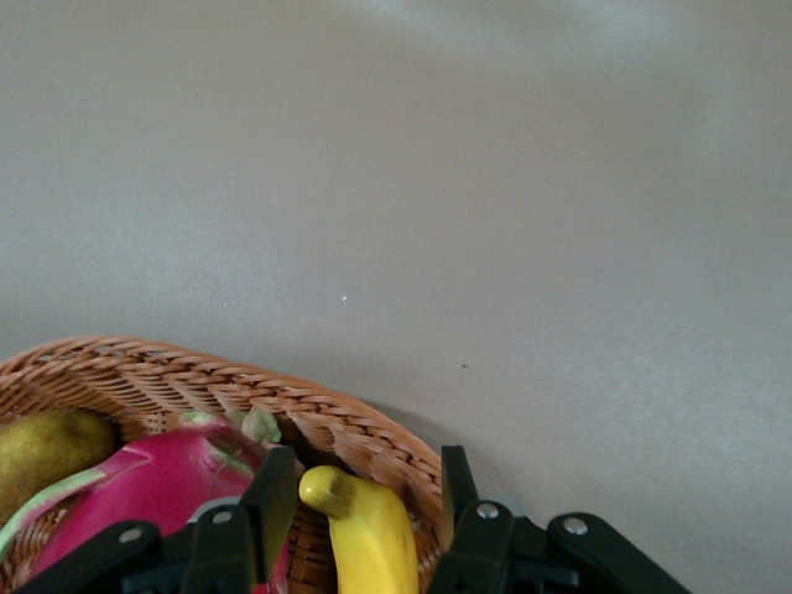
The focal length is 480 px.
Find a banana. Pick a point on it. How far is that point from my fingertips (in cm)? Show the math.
Where the fingertips would meet: at (367, 473), depth: about 16.4 cm
Banana: at (373, 538), depth: about 20.1 cm
Ahead = object depth - fingertip depth = 20.1 - 16.4 = 3.7 cm
Right of the fingertips: about 0.0 cm
Down from the fingertips: about 4.2 cm
Total distance = sqrt(ahead^2 + right^2 + down^2) = sqrt(3.7^2 + 0.0^2 + 4.2^2) = 5.6 cm
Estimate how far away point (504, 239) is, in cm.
29.3
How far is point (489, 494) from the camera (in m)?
0.268
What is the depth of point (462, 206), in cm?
30.1
